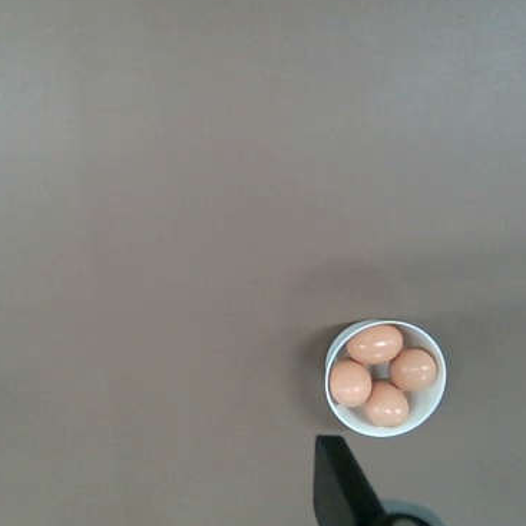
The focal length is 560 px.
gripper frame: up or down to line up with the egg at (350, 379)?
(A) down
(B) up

A

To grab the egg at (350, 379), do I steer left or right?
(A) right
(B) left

A

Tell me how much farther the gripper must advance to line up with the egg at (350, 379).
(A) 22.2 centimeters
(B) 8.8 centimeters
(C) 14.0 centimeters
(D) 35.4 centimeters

D

